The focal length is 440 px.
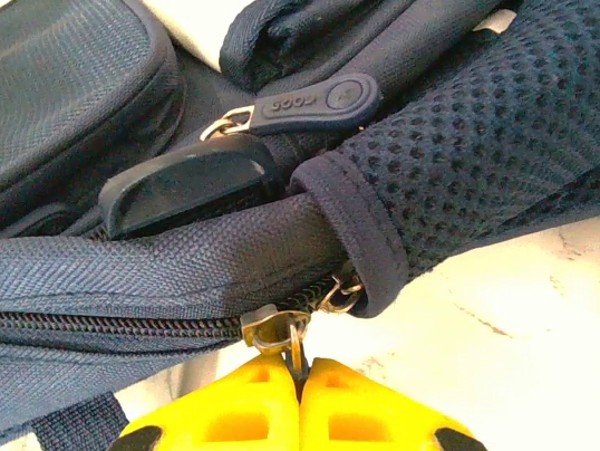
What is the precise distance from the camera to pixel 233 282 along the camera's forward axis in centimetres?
8.6

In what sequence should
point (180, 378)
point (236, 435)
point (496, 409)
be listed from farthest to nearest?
point (180, 378) → point (496, 409) → point (236, 435)

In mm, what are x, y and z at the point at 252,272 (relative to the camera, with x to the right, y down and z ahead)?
(-9, 9, 86)

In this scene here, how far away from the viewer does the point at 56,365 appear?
0.09 metres

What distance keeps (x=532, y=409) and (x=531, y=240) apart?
0.162 feet

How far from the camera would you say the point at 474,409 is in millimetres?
117

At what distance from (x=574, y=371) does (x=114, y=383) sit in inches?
4.45

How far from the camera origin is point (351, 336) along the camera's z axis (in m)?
0.14

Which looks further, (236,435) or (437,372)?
(437,372)

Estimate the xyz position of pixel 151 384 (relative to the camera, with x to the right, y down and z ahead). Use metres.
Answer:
(-0.053, 0.057, 0.157)

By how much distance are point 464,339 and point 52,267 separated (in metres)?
0.11

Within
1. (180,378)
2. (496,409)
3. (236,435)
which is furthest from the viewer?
(180,378)

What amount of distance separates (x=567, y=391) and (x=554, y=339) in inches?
0.52

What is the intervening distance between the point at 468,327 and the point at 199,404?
3.43 inches

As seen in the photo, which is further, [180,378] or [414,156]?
[180,378]

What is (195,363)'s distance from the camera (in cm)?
15.6

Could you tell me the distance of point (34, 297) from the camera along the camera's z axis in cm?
8.5

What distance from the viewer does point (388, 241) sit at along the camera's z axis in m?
0.09

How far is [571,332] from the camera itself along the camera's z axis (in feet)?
0.39

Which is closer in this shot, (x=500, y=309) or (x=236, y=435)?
(x=236, y=435)

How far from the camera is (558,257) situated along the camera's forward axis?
13.0cm

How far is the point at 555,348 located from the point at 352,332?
5.7cm

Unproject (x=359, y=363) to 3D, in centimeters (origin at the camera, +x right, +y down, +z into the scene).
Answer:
(1.8, 4.2, 13.5)
